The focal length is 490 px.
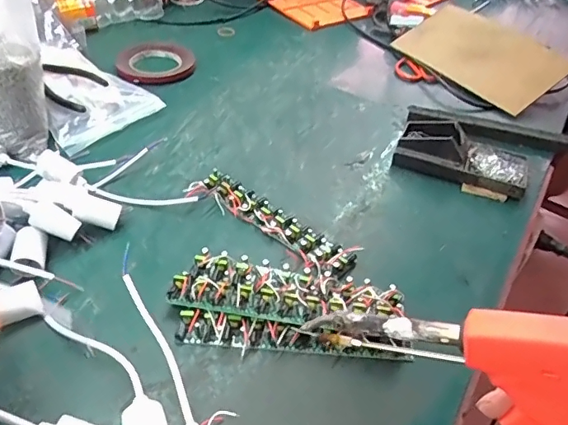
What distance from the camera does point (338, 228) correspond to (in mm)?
540

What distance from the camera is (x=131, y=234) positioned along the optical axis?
51.3 cm

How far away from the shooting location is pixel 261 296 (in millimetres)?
438

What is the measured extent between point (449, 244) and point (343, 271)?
0.409 feet

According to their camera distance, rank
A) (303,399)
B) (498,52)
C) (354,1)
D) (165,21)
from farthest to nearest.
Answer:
(354,1) > (165,21) > (498,52) > (303,399)

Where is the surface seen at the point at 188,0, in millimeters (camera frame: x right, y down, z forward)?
(-194, -431, 1000)

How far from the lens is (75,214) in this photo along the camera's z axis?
49.4cm

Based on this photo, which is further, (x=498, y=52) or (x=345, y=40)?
(x=345, y=40)

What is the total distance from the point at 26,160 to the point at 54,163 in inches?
2.36

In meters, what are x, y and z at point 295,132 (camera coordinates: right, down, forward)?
(0.016, -0.111, 0.678)

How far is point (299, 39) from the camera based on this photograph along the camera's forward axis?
2.982 feet

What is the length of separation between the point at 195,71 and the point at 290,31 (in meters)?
0.24

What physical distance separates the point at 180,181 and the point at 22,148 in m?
0.20

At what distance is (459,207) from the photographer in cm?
57.3

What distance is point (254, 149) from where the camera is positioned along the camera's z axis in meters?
0.63

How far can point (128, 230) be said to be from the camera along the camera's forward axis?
0.52 metres

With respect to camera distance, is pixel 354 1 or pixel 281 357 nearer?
pixel 281 357

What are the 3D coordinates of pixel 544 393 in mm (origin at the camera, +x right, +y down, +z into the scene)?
(139, 96, 261)

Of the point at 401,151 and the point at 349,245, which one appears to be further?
the point at 401,151

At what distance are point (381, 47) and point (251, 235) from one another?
0.54 m

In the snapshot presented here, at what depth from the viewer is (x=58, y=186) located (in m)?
0.52

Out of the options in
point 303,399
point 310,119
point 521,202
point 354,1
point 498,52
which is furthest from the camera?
point 354,1

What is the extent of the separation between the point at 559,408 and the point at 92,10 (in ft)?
2.88
